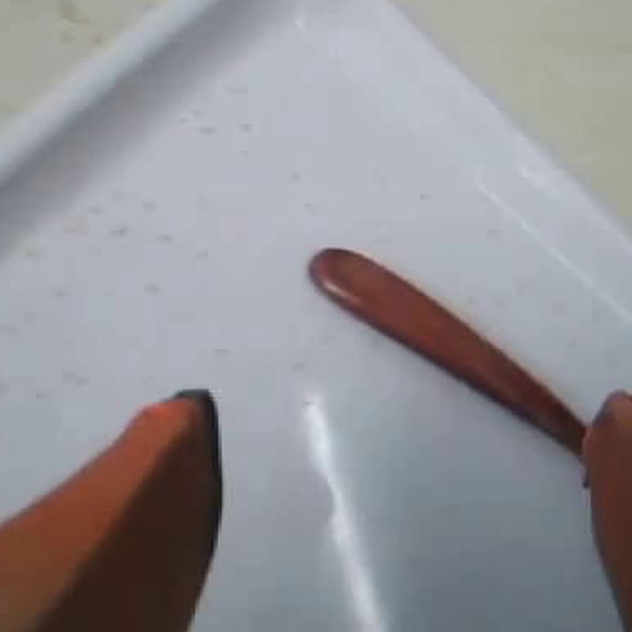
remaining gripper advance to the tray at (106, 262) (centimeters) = 6.3
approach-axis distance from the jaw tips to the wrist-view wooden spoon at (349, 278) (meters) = 0.073
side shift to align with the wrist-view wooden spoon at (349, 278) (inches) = 0.6 left
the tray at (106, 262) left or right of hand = left
